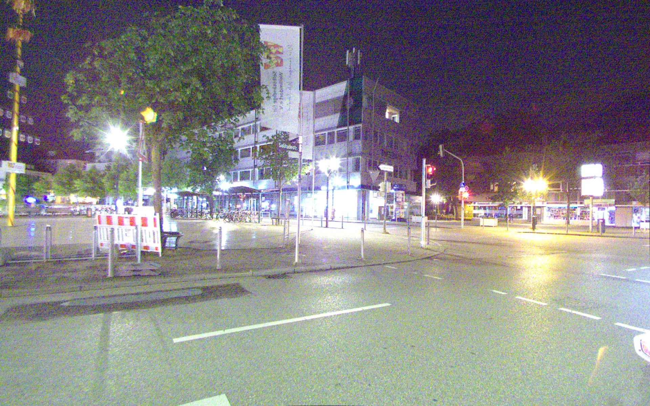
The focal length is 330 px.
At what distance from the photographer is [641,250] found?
12791mm

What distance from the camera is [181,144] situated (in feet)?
33.1

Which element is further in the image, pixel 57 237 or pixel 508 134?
pixel 508 134

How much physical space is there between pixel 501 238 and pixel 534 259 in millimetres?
7424

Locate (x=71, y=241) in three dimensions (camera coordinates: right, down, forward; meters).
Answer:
(-8.41, 1.14, 10.95)

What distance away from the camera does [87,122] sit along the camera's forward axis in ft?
27.6

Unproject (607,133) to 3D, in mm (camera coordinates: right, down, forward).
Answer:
(39576, -9734, 47138)

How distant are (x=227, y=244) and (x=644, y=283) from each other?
1082 cm

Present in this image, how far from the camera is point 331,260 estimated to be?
892 cm

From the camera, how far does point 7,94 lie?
18072mm

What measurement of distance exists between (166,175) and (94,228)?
1210 inches

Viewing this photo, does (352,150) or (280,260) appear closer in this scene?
(280,260)

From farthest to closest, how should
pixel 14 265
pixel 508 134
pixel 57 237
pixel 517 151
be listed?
1. pixel 508 134
2. pixel 517 151
3. pixel 57 237
4. pixel 14 265

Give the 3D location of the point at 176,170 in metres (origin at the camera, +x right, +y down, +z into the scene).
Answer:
(-16.98, -3.81, 37.39)

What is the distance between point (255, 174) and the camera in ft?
169

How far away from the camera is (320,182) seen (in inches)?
1647

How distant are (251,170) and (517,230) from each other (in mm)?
39643

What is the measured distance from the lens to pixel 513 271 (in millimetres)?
7951

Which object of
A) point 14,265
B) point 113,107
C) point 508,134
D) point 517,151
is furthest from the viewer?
point 508,134

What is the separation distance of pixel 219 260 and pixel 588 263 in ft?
32.8

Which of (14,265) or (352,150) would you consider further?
(352,150)

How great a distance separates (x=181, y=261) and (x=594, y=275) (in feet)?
31.3

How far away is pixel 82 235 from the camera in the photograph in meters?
12.9
